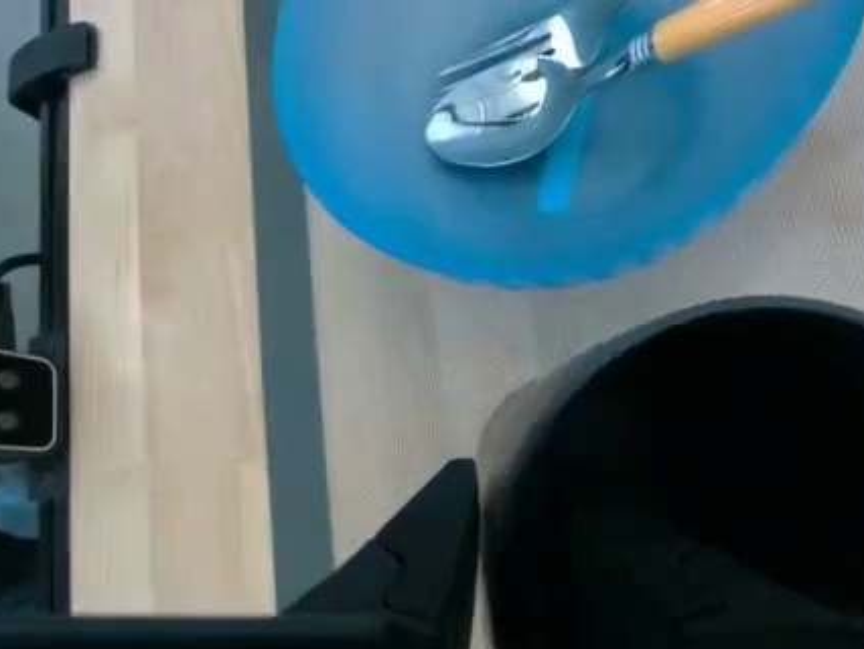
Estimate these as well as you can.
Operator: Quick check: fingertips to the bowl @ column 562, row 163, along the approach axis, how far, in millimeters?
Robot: 158 mm or so.
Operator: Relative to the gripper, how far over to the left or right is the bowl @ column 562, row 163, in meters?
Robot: My estimate is 0.033 m to the right.
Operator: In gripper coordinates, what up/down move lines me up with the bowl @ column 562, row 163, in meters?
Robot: You'd move 0.042 m up.
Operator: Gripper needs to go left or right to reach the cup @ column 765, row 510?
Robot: Right, I think.
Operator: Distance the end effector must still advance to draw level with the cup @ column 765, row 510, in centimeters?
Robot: About 1.6 cm.
